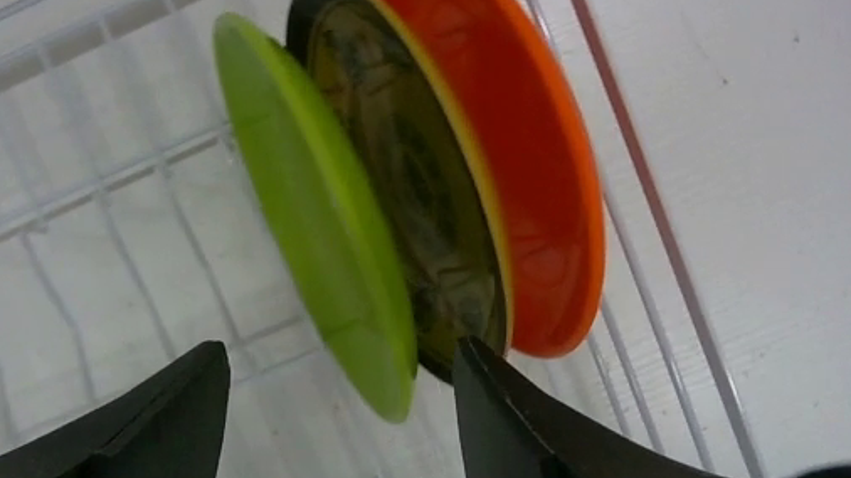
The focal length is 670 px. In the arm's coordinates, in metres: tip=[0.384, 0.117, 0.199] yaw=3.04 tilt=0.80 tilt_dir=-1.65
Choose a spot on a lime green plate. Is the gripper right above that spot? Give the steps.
Lime green plate: pixel (256, 68)
Going straight down, the gripper lands at: (363, 279)
Offset right in the picture ≈ -0.026 m
Offset up in the picture ≈ 0.073 m
Picture right, in the arm's axes = (cos(yaw), sin(yaw)) = (cos(3.04), sin(3.04)) = (-0.995, 0.101)
Picture up, in the arm's axes = (-sin(yaw), cos(yaw)) = (-0.101, -0.995)
Move = offset right × picture right + offset up × picture up = -0.026 × (-0.995, 0.101) + 0.073 × (-0.101, -0.995) = (0.018, -0.075) m
New position = tip + move = (0.384, 0.117) + (0.018, -0.075) = (0.402, 0.042) m
Distance to move = √(0.018² + (-0.075)²) = 0.077 m
Lined up (within 0.02 m)? 0.077 ≥ 0.02, so no
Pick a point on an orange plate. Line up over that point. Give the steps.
Orange plate: pixel (488, 49)
Going straight down, the gripper lands at: (363, 279)
Offset right in the picture ≈ 0.039 m
Offset up in the picture ≈ 0.073 m
Picture right, in the arm's axes = (cos(yaw), sin(yaw)) = (cos(3.04), sin(3.04)) = (-0.995, 0.101)
Picture up, in the arm's axes = (-sin(yaw), cos(yaw)) = (-0.101, -0.995)
Move = offset right × picture right + offset up × picture up = 0.039 × (-0.995, 0.101) + 0.073 × (-0.101, -0.995) = (-0.046, -0.069) m
New position = tip + move = (0.384, 0.117) + (-0.046, -0.069) = (0.338, 0.048) m
Distance to move = √((-0.046)² + (-0.069)²) = 0.083 m
Already lined up (within 0.02 m)? 0.083 ≥ 0.02, so no
